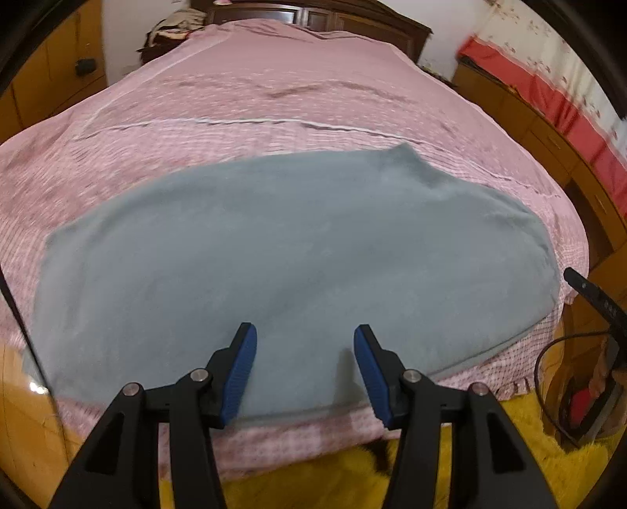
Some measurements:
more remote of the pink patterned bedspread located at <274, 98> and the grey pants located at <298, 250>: the pink patterned bedspread
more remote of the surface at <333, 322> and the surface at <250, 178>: the surface at <250, 178>
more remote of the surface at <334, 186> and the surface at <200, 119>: the surface at <200, 119>
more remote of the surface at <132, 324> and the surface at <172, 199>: the surface at <172, 199>
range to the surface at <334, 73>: 40.3 cm
